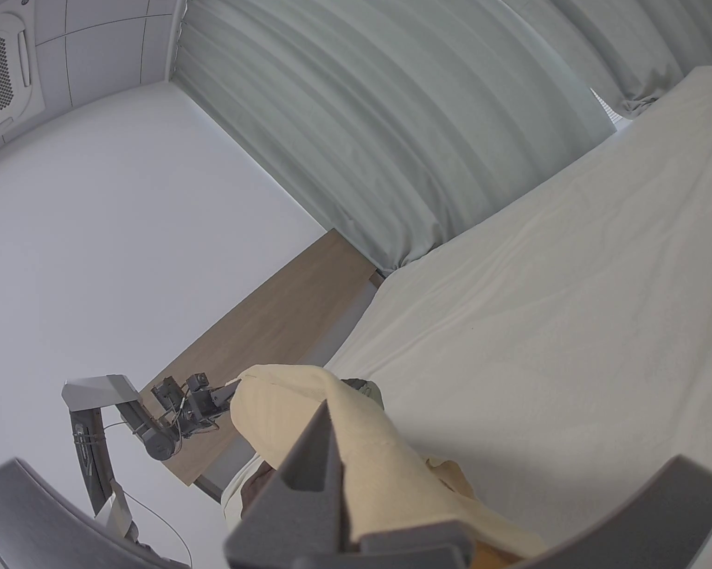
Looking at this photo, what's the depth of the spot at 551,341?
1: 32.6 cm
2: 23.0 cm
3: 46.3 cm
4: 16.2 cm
1: 32.6 cm
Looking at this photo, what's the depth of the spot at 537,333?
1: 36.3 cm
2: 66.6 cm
1: 36.3 cm
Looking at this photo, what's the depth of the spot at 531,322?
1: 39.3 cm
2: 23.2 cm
1: 39.3 cm
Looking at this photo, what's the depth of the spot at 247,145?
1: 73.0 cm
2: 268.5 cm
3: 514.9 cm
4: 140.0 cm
4: 140.0 cm
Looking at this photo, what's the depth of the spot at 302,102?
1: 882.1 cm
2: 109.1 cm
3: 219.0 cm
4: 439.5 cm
2: 109.1 cm
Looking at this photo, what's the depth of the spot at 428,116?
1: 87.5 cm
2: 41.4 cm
1: 87.5 cm
